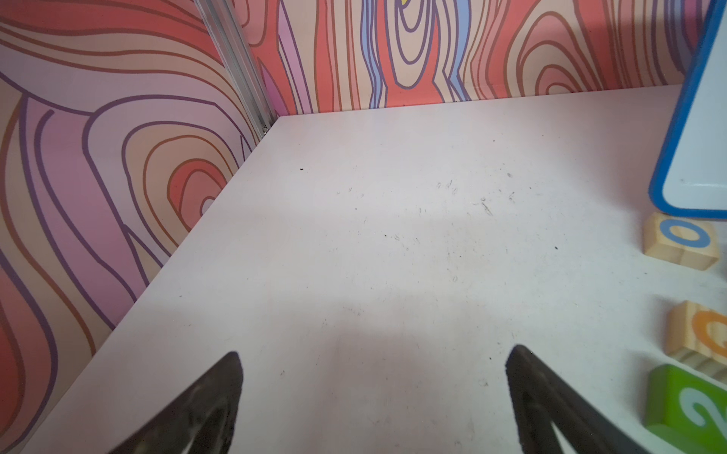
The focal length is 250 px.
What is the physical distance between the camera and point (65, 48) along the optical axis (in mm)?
231

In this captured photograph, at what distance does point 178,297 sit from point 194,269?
28mm

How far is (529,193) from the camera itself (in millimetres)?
237

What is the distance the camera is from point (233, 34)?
0.394 m

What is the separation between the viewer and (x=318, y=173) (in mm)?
315

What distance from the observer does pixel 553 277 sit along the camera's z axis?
0.599ft

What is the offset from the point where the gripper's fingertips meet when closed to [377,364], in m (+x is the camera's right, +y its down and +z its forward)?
(0.008, 0.035, 0.069)

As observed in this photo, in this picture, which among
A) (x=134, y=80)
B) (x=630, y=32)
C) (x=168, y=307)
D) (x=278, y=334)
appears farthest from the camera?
(x=630, y=32)

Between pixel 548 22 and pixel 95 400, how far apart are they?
580 mm

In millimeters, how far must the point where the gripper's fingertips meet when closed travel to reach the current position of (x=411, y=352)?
82

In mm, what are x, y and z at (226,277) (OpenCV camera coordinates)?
(-126, 47, 232)

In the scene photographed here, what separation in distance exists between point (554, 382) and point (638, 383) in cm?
11.8

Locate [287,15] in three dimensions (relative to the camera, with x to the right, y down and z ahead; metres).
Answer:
(-0.115, -0.289, 0.378)

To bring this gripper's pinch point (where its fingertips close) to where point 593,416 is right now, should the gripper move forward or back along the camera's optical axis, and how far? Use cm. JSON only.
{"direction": "back", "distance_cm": 3.2}

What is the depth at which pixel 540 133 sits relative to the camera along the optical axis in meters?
0.294

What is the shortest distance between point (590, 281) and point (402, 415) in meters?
0.153

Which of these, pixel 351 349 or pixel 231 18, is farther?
pixel 231 18

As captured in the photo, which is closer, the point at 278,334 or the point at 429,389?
the point at 429,389

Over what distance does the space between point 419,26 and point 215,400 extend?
43.5cm

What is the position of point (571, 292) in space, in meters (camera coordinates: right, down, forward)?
(0.141, 0.044, 0.174)

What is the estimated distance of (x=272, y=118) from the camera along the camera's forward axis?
1.574 ft

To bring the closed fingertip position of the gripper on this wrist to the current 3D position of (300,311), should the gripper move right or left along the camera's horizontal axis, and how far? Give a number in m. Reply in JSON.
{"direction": "left", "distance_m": 0.050}

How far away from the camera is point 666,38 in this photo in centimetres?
31.8

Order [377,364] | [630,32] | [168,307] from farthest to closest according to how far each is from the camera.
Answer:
[630,32] > [168,307] > [377,364]

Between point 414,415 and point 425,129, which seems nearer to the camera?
point 414,415

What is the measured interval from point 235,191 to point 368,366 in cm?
25.8

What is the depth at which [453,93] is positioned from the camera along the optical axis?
1.332 ft
